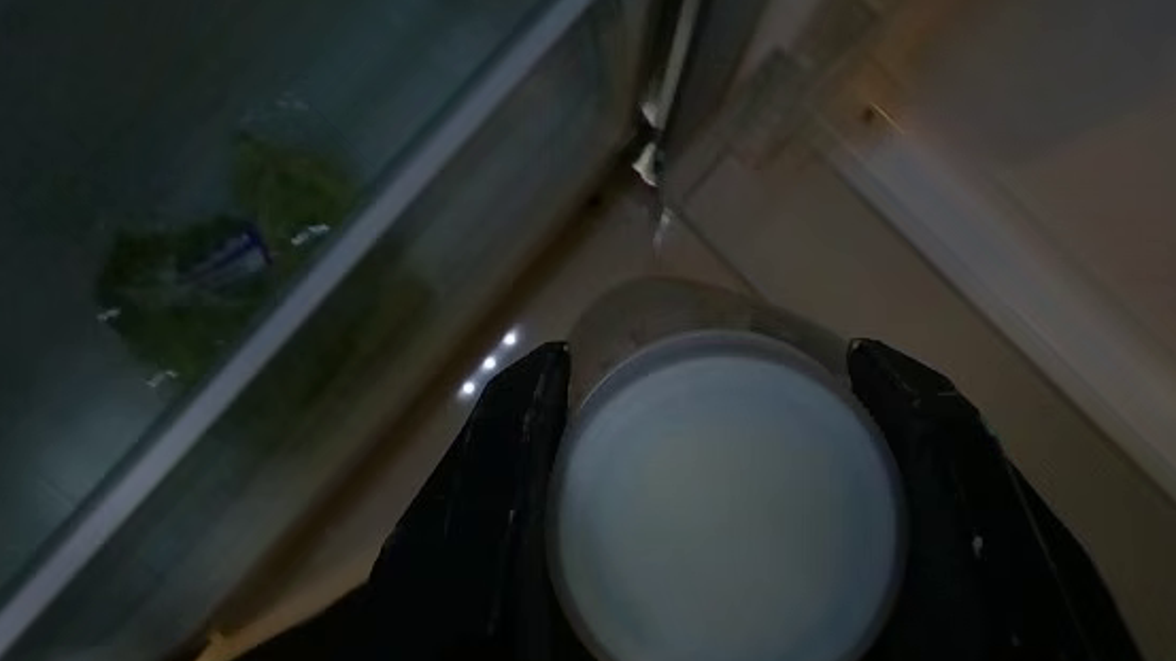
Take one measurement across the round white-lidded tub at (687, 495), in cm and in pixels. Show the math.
True span ≈ 3.6 cm
Edge pixels: (550, 479), (907, 521)
Span in pixels = √((907 − 550)² + (521 − 479)²) = 359 px
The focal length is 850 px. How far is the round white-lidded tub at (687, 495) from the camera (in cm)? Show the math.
Depth = focal length × true span ÷ span in pixels = 850 × 3.6 ÷ 359 = 8.5 cm
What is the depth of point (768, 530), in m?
0.085
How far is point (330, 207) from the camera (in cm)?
40.6
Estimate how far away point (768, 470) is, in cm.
8.7
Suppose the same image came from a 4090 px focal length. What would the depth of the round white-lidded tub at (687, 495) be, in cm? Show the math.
Depth = focal length × true span ÷ span in pixels = 4090 × 3.6 ÷ 359 = 41.0 cm
